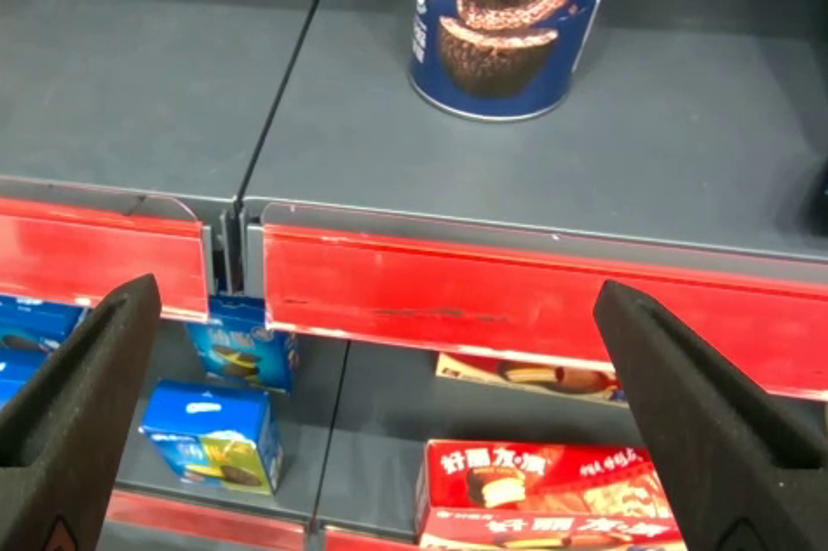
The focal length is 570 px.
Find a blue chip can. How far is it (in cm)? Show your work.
Pixel: (495, 46)
Edges: (412, 60), (577, 60)
Span in the image = 577 - 412 = 165 px
Actual span ≈ 6.1 cm
Distance from the camera = focal length · actual span / span in the image = 570 · 6.1 / 165 = 21.1 cm
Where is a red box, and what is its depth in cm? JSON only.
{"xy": [520, 497], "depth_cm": 45.0}
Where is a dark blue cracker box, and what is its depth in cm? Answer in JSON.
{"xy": [210, 426], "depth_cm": 47.8}
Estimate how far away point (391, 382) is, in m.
0.618
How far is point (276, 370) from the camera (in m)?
0.585
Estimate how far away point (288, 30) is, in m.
0.247
